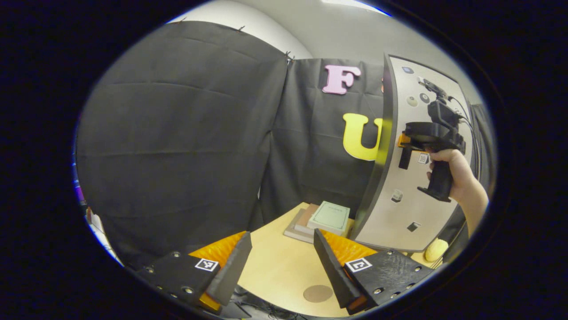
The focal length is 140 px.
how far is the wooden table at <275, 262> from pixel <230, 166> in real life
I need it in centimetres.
Straight line: 64.1 centimeters.
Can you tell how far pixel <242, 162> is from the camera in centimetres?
I'd estimate 88.7 centimeters.
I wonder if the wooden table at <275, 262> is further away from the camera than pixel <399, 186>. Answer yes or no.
Yes.
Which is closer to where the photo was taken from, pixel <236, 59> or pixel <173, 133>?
Looks like pixel <173, 133>.
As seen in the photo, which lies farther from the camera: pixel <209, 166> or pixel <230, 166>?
Pixel <230, 166> is deeper.
